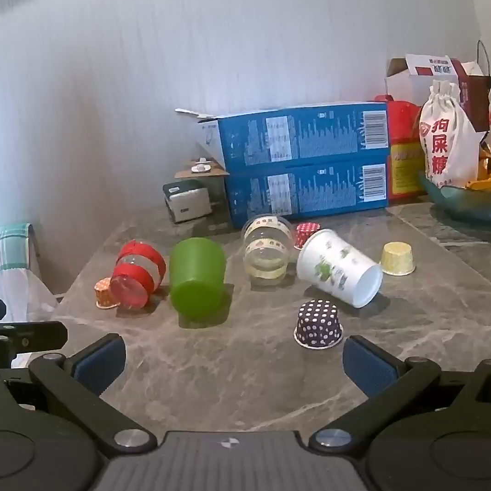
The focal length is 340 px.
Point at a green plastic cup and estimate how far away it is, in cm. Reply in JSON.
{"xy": [196, 259], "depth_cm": 38.1}
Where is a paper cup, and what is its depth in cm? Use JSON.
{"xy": [329, 263], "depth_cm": 35.1}
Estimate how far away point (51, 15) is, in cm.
60.7
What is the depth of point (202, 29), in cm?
66.6
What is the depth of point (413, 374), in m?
0.076
